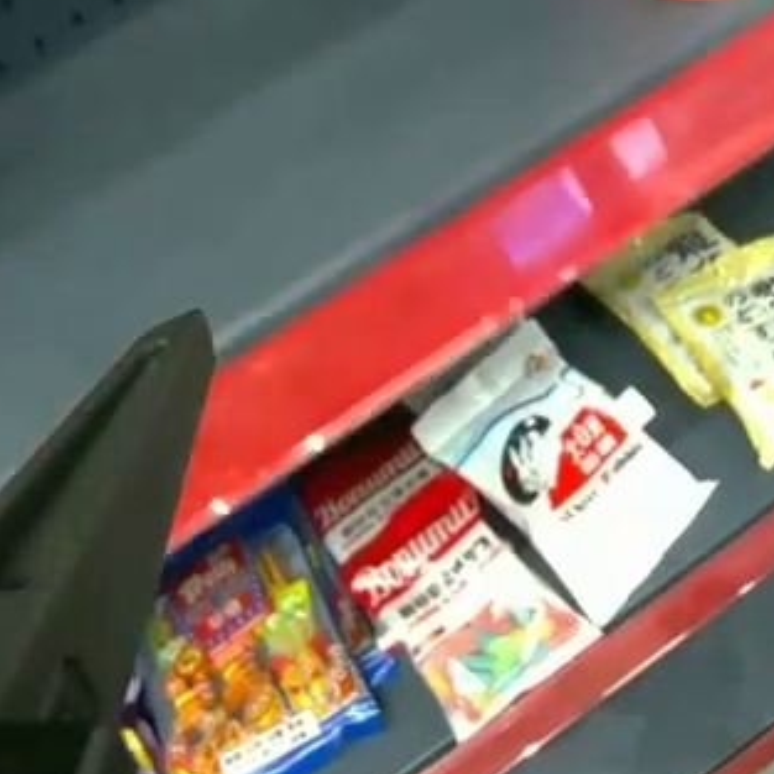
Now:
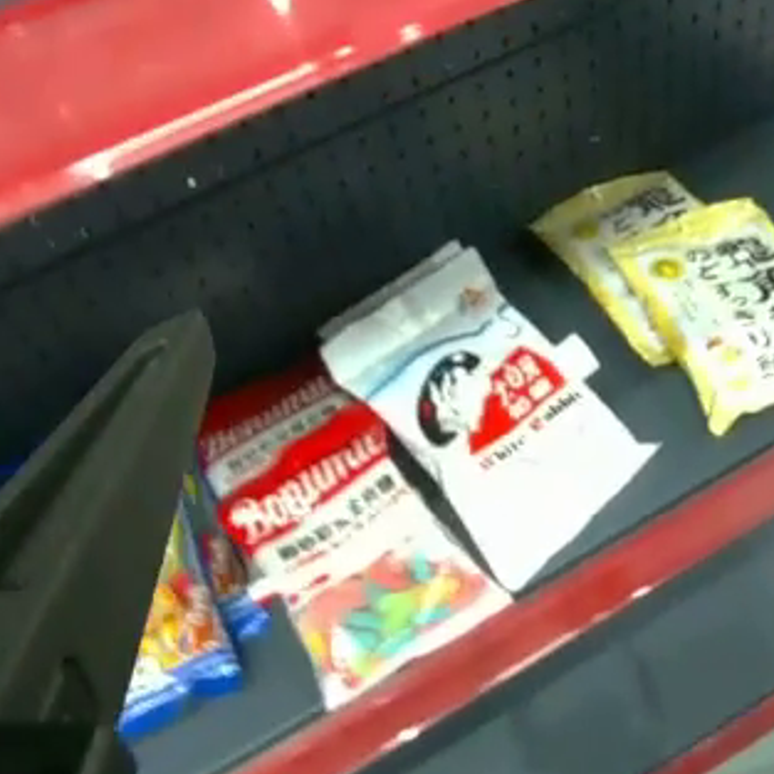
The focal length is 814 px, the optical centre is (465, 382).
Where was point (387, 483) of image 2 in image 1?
[483, 543]
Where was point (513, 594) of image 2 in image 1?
[602, 628]
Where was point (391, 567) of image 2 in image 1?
[496, 614]
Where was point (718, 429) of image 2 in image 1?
[768, 463]
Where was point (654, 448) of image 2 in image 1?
[712, 486]
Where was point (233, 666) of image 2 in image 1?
[374, 711]
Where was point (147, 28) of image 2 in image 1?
[327, 367]
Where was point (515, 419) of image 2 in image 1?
[587, 473]
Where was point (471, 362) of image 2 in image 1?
[542, 425]
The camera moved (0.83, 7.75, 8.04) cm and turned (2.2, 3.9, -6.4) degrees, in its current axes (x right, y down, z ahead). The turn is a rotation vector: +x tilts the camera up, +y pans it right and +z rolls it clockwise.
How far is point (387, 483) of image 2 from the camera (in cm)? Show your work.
Same point in image 1: (483, 543)
Lens distortion: small
Without the rotation = (483, 543) rotated by (-2.2, -3.9, 6.4) degrees = (408, 574)
Disparity in y = 574 - 483 = 91 px
Pixels from centre = 574 - 382 = 192 px
Depth = (focal length × move down - pixels from centre × move ahead) / disparity = (814 × 7.75 - 192 × 8.04) / 91 = (6308.5 - 1543.68) / 91 = 4764.82 / 91 = 52.4 cm
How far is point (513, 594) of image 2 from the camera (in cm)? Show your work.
Same point in image 1: (602, 628)
Lens distortion: small
Without the rotation = (602, 628) rotated by (-2.2, -3.9, 6.4) degrees = (517, 671)
Disparity in y = 671 - 594 = 77 px
Pixels from centre = 671 - 382 = 289 px
Depth = (focal length × move down - pixels from centre × move ahead) / disparity = (814 × 7.75 - 289 × 8.04) / 77 = (6308.5 - 2323.56) / 77 = 3984.94 / 77 = 51.8 cm
